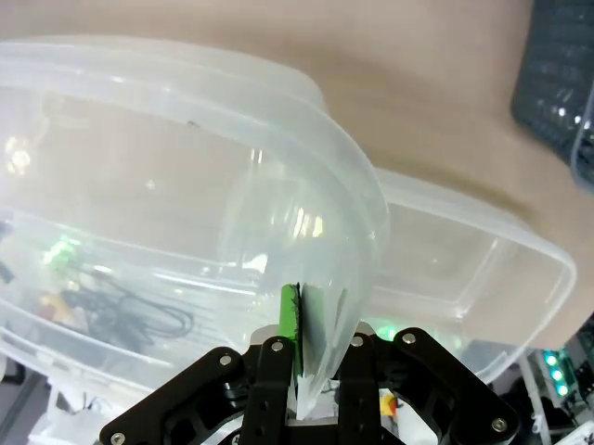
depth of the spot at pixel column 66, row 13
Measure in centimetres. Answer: The spot at pixel column 66, row 13 appears at a camera distance of 25.0 centimeters.
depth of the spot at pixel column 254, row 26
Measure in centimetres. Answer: The spot at pixel column 254, row 26 appears at a camera distance of 25.7 centimeters.
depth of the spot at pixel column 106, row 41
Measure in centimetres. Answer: The spot at pixel column 106, row 41 appears at a camera distance of 26.6 centimeters.
